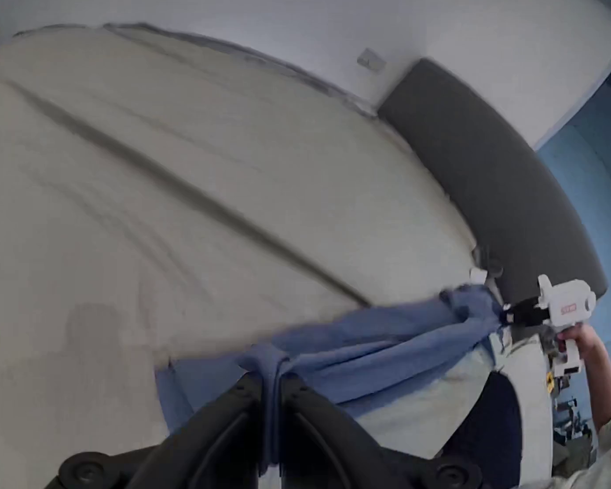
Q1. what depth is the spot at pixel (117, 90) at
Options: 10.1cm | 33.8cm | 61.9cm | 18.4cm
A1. 33.8cm

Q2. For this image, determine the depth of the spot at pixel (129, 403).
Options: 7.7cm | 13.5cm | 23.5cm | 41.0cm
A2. 13.5cm

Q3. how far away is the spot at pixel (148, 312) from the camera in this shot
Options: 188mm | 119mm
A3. 188mm

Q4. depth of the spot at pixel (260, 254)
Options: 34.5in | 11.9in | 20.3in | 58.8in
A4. 11.9in

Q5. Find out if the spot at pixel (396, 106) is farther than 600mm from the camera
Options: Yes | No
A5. Yes

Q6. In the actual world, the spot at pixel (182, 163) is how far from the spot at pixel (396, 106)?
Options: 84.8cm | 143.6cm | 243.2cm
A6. 143.6cm

